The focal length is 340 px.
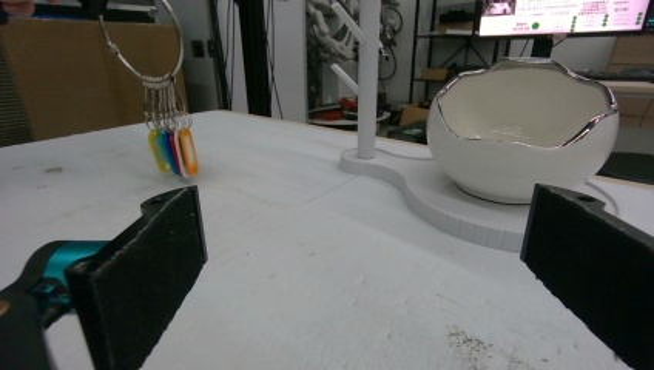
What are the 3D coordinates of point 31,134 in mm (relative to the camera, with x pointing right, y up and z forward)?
(-973, 164, 1099)

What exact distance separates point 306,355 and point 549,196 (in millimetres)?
120

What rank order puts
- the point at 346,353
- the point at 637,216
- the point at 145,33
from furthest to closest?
1. the point at 145,33
2. the point at 637,216
3. the point at 346,353

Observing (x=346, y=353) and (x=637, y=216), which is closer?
(x=346, y=353)

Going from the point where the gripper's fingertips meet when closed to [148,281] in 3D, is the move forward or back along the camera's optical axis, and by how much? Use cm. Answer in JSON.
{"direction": "back", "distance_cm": 4.7}

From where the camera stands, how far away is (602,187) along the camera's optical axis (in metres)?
0.317

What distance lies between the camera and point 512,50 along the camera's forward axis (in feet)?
8.947

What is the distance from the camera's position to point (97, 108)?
127.4cm

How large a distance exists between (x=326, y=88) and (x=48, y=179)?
272.7 centimetres

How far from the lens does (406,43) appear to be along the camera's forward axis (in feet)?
10.148

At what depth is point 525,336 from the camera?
0.159m

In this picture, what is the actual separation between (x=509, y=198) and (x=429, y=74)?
9.678 ft

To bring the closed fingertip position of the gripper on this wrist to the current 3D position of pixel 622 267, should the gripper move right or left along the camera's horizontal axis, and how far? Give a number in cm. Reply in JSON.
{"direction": "right", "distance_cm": 4.9}

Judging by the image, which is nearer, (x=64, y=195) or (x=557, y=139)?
(x=557, y=139)

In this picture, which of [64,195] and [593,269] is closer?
[593,269]

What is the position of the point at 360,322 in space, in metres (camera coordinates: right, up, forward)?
(0.017, -0.070, 0.169)

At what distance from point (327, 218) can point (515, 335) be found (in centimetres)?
15.1

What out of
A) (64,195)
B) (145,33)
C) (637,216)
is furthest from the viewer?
(145,33)

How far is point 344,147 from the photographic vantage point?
17.95 inches

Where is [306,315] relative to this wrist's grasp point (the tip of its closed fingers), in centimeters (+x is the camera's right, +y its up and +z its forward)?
(-1.9, -6.2, 6.2)

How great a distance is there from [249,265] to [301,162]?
7.98 inches

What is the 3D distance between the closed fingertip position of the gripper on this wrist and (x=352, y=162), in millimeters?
255

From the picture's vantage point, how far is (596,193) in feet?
0.967

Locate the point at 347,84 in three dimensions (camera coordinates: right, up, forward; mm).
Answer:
(23, 109, 364)

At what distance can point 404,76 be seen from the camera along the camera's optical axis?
319.6cm

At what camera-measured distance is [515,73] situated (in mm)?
286

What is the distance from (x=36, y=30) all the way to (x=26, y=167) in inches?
39.53
